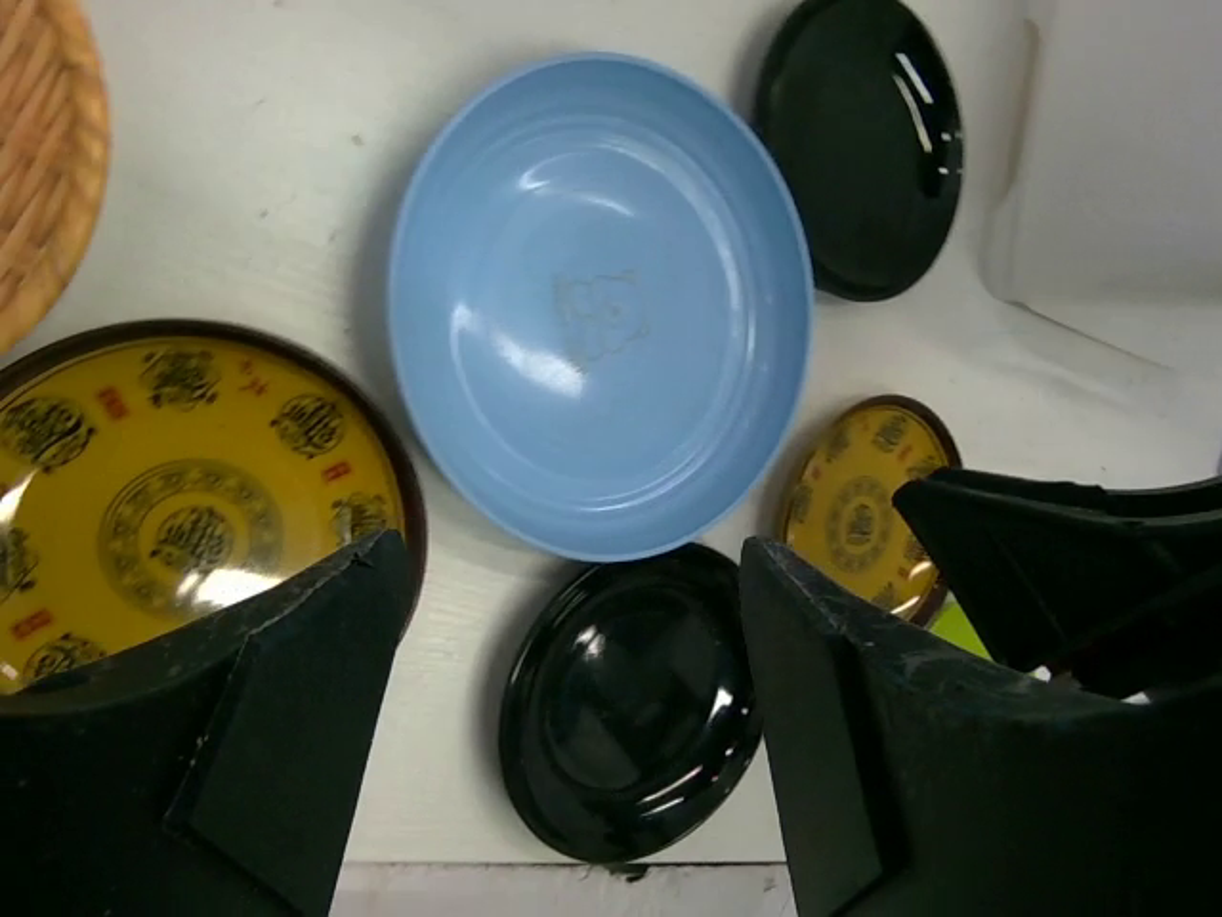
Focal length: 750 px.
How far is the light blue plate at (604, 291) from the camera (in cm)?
29.5
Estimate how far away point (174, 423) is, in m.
0.244
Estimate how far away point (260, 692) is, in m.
0.088
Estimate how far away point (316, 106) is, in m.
0.259
